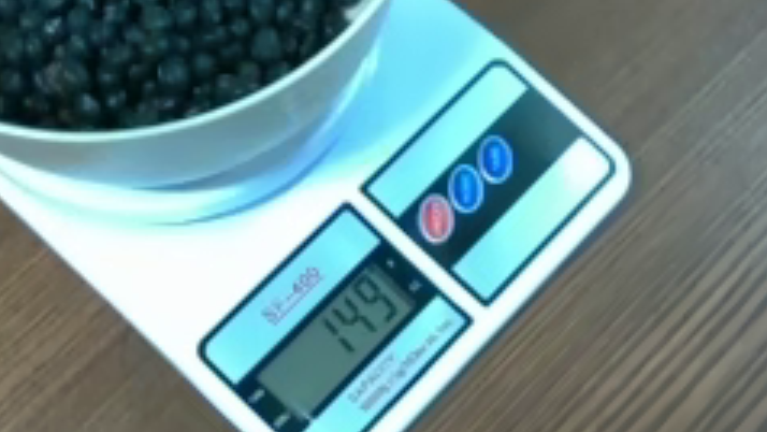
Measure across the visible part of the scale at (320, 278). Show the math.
Actual size: about 15.0 cm
Opposite edges: (141, 330), (455, 6)
Size in the image = sqrt((455 - 141)^2 + (330 - 6)^2) = 451 px
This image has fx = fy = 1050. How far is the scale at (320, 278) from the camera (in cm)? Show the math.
Depth = focal length * actual size / size in the image = 1050 * 15.0 / 451 = 34.9 cm
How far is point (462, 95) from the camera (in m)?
0.344
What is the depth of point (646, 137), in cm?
36.6
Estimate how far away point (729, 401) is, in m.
0.339
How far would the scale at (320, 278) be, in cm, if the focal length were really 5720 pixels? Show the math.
Depth = focal length * actual size / size in the image = 5720 * 15.0 / 451 = 190.2 cm
